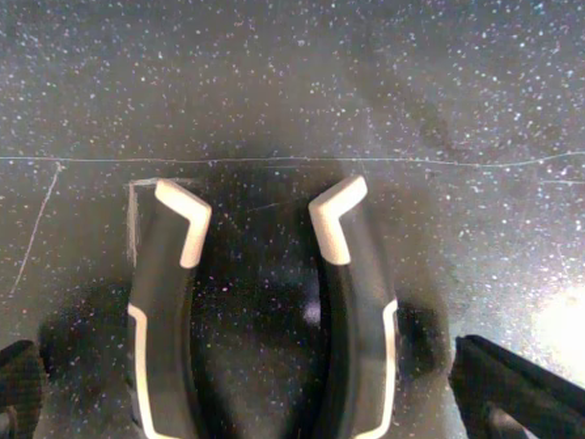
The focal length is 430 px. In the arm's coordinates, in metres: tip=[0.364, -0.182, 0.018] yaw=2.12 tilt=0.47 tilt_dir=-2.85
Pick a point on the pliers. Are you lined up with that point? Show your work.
Pliers: pixel (356, 405)
Going straight down, the gripper lands at: (238, 359)
Gap right in the image ~ 0.023 m
Gap up in the image ~ -0.005 m
Image right, in the arm's axes = (cos(yaw), sin(yaw)) = (cos(2.12), sin(2.12)) = (-0.522, 0.853)
Image up, in the arm's axes = (-sin(yaw), cos(yaw)) = (-0.853, -0.522)
Move = gap right * image right + gap up * image up = 0.023 * (-0.522, 0.853) + (-0.005) * (-0.853, -0.522) = (-0.008, 0.022) m
New position = tip + move = (0.364, -0.182) + (-0.008, 0.022) = (0.356, -0.160) m
Distance to move = sqrt((-0.008)**2 + 0.022**2) = 0.023 m
Lined up (within 0.02 m)? 0.023 >= 0.02, so no
